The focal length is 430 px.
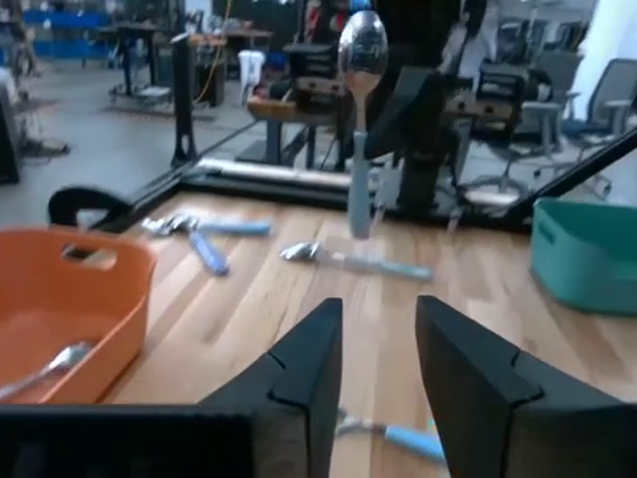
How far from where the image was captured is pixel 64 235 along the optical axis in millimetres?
352

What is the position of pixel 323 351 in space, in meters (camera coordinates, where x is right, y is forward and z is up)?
(0.001, 0.073, -0.019)

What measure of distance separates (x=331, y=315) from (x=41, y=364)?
0.320m

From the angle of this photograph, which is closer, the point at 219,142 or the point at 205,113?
the point at 219,142

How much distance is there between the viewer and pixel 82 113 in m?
5.018

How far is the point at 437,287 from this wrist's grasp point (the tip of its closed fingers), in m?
0.377

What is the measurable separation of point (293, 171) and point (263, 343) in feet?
1.519

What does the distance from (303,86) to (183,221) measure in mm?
279

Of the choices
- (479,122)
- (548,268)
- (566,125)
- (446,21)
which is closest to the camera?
(446,21)

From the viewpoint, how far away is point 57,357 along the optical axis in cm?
32.5

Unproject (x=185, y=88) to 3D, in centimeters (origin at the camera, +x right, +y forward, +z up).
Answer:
(-101.2, 335.1, 115.0)

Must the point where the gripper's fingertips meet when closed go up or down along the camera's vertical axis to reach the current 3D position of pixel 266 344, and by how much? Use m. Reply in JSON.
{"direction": "down", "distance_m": 0.069}

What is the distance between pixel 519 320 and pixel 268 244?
297 millimetres

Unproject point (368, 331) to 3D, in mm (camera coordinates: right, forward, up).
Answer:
(46, 388, -84)

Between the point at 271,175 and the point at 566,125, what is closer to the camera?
the point at 271,175

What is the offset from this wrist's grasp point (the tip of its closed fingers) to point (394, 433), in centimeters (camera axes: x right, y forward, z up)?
(3.3, 16.9, -10.8)

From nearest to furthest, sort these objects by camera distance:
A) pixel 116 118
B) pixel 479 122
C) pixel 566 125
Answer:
pixel 479 122, pixel 566 125, pixel 116 118

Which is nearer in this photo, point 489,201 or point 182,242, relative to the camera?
point 182,242

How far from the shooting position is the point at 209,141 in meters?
3.993

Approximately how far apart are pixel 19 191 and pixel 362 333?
3.260 metres

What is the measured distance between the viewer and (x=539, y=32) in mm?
4018

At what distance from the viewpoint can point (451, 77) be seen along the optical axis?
0.989ft

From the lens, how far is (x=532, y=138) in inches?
117.10

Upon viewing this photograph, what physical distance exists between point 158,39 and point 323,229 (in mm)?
5508

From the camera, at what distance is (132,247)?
34.2cm

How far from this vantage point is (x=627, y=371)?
353 mm

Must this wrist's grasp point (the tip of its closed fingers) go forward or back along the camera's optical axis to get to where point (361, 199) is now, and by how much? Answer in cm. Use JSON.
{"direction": "forward", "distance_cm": 19.4}
